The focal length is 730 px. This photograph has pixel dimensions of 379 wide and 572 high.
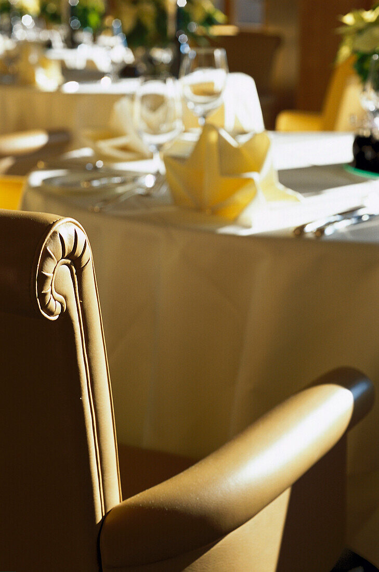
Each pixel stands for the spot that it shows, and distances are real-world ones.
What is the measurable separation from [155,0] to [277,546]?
9.44 ft

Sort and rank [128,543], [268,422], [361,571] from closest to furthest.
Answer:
[128,543] < [268,422] < [361,571]

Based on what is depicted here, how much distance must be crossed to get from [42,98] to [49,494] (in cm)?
327

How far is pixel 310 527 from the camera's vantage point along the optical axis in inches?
40.4

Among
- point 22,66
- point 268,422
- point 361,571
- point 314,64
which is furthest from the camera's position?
point 314,64

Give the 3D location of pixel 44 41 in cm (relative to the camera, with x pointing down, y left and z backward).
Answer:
(-170, 101, -504)

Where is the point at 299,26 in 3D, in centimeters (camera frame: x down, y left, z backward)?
(-242, -102, -677)

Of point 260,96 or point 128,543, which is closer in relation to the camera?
point 128,543

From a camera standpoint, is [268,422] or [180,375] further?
[180,375]

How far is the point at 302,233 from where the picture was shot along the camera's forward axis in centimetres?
111

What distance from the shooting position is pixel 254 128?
1983mm

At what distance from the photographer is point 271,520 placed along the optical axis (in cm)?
92

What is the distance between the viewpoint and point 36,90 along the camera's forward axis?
372 centimetres

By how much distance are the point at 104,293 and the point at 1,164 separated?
2022 mm

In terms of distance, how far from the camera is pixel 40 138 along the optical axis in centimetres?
325

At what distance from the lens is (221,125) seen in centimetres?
196

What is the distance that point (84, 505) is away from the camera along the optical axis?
0.74 m

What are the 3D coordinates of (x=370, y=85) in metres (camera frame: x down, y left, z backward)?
(-0.44, -0.40, -1.60)

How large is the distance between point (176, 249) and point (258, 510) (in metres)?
0.50

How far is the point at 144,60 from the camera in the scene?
11.6ft

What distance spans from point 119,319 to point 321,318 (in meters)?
0.37

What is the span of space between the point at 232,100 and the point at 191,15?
1.80 metres

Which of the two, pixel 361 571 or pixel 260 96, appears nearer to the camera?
pixel 361 571
